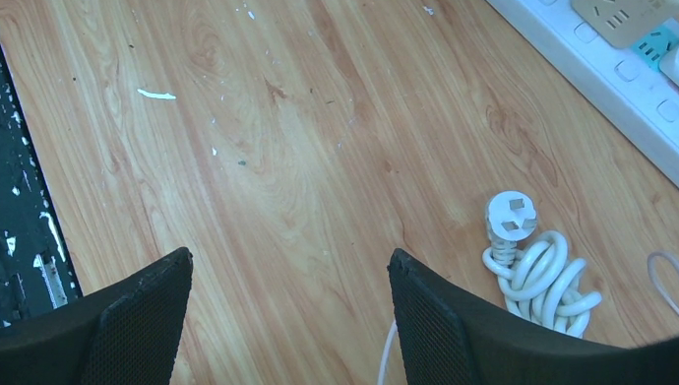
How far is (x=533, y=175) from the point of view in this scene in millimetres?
351

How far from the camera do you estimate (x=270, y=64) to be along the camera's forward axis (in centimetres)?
35.7

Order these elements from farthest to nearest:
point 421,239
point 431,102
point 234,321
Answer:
1. point 431,102
2. point 421,239
3. point 234,321

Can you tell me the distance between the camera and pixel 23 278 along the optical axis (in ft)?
1.02

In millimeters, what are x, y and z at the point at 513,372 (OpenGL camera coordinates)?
(25, -26, -62)

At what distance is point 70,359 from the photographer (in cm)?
7.0

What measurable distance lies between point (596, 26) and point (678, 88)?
7.5 centimetres

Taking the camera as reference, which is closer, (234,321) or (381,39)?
(234,321)

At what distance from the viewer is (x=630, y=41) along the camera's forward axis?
1.071ft

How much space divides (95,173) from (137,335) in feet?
0.92

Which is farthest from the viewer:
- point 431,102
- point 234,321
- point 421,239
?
point 431,102

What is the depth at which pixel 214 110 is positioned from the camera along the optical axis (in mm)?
347

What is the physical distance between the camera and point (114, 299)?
9.2 centimetres

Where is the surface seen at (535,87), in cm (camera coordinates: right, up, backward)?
(16.2, 8.7, -36.5)

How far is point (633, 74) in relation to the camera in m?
0.34

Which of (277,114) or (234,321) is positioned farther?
(277,114)

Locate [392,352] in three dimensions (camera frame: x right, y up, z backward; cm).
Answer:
(3.9, -12.0, -31.8)

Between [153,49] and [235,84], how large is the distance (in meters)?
0.08

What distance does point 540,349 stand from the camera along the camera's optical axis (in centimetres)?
6.6

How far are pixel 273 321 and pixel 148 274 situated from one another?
8.57 inches

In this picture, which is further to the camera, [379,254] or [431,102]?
[431,102]

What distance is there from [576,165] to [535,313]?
0.430ft

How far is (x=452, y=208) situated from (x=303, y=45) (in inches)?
7.21
